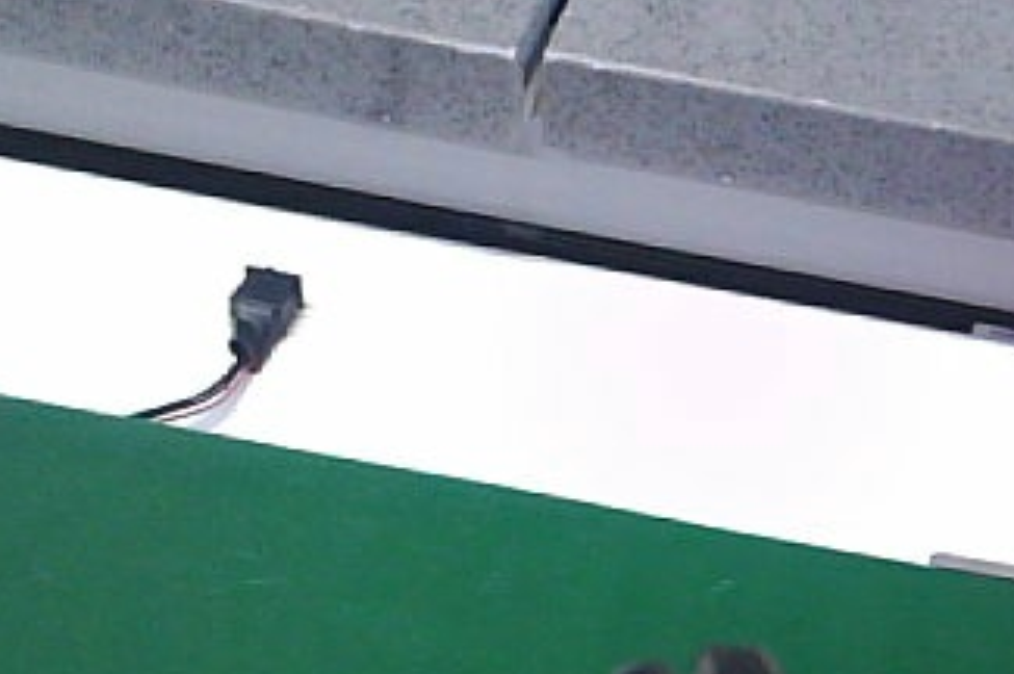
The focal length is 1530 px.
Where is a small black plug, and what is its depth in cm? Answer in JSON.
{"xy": [266, 304], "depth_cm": 54.5}
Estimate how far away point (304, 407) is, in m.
0.53
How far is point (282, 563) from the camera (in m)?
0.39
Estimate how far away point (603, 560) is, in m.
0.40
